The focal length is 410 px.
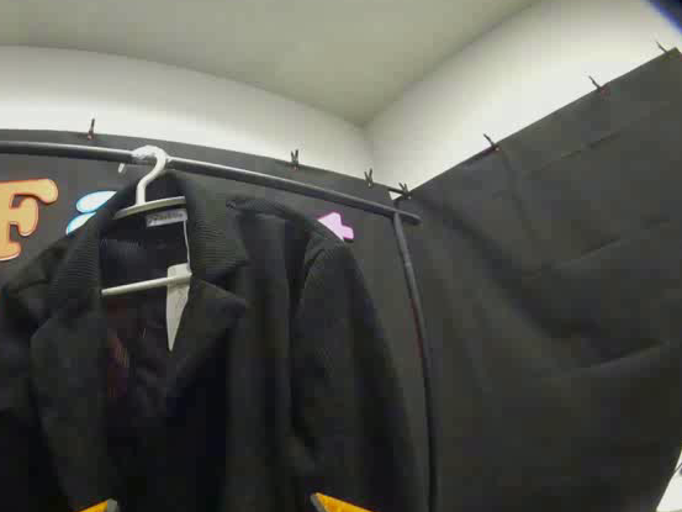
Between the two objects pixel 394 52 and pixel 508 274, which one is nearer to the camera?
pixel 508 274

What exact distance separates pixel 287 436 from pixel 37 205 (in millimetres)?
1088

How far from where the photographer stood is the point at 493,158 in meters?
1.456

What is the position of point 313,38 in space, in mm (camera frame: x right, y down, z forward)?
(-35, -1839, 2547)

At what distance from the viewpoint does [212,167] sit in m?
0.440

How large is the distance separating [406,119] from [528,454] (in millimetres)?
2744

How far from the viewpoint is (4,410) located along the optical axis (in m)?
0.222

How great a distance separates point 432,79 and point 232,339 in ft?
10.612

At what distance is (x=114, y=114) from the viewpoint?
2.008m

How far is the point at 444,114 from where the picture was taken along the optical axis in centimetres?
272.1

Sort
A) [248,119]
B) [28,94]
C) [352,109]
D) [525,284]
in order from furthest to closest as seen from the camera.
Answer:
[352,109], [248,119], [28,94], [525,284]

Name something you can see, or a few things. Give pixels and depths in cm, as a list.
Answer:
- jacket [206,420]: 25.2 cm
- rail [109,156]: 36.6 cm

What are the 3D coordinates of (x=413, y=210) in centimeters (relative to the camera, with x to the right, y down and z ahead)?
(32.5, -22.7, 169.5)

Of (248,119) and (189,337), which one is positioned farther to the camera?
(248,119)

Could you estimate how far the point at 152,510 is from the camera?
0.221 m

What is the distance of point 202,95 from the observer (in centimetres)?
252.1

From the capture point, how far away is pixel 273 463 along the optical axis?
237 millimetres

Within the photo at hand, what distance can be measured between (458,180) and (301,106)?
2078mm
